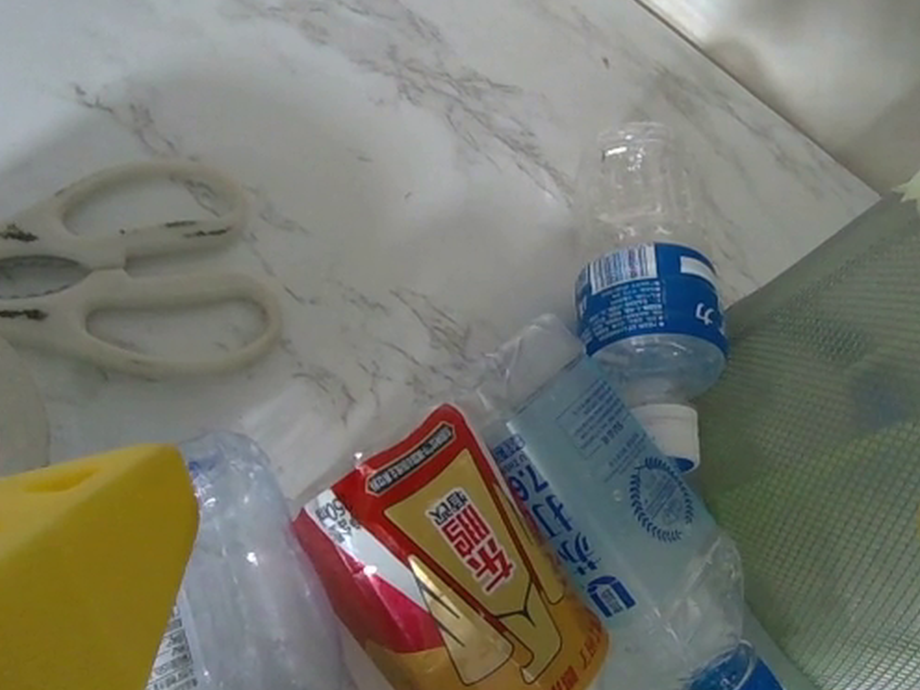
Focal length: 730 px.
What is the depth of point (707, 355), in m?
0.300
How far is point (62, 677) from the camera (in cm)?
7.3
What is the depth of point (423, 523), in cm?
20.0
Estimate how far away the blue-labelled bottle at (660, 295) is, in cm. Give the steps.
True span: about 6.0 cm
Edge pixels: (577, 309), (716, 287)
Span in the image = sqrt((716 - 577)^2 + (309 - 287)^2) = 141 px
Depth = focal length * true span / span in the image = 730 * 6.0 / 141 = 31.1 cm
